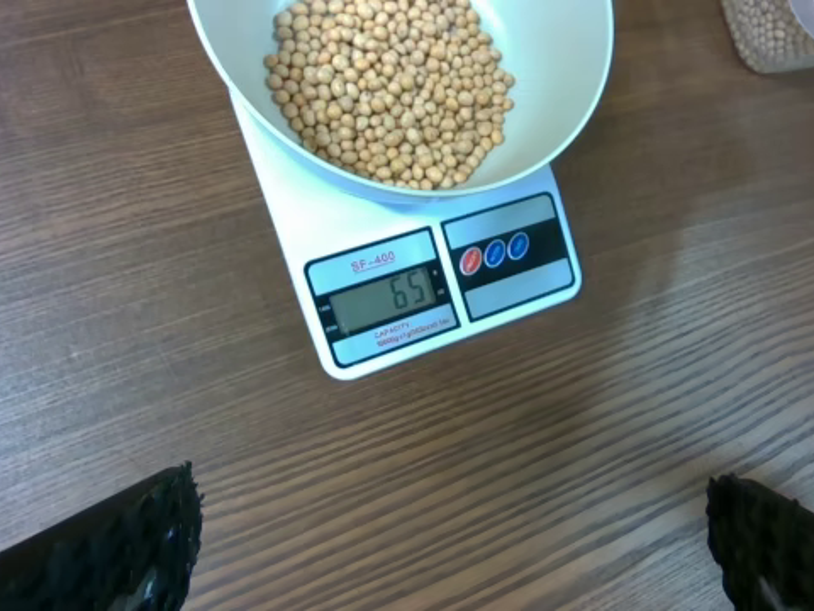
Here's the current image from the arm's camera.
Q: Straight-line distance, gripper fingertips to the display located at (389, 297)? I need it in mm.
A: 195
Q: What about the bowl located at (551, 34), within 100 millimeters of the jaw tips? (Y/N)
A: N
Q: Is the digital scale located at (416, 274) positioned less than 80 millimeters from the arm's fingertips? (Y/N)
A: N
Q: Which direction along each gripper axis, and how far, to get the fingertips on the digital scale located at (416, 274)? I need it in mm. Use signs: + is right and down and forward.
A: [-27, 39, 194]
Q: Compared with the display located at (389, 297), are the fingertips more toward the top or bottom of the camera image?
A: bottom
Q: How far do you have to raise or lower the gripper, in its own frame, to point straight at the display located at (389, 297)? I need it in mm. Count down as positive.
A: 48
